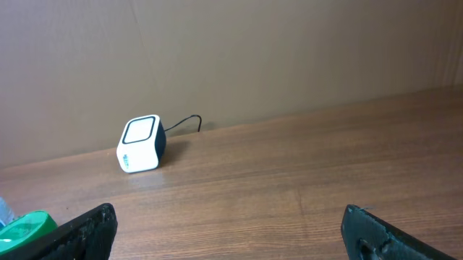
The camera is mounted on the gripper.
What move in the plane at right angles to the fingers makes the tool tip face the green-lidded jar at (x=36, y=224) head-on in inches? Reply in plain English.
About 9.6 inches left and 6.3 inches down.
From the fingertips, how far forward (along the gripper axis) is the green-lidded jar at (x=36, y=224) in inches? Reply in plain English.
The green-lidded jar at (x=36, y=224): 5.6 inches.
